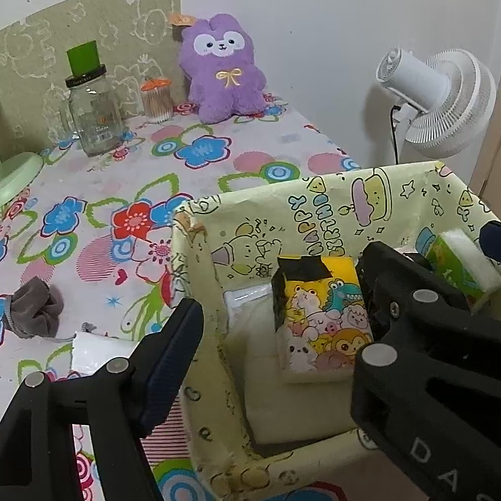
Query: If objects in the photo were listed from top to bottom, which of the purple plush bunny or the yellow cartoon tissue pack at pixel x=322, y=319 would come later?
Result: The yellow cartoon tissue pack.
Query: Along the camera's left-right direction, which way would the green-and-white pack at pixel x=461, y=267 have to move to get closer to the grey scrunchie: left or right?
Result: Left.
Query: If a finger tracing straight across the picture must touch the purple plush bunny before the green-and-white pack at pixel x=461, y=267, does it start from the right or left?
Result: Left.
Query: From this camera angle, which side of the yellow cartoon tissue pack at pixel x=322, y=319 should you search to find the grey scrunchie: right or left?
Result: Left.
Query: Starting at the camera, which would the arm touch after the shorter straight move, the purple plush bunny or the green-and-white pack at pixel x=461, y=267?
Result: The green-and-white pack.
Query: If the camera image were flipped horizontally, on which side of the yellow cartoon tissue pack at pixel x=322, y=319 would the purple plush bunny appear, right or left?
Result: Right.
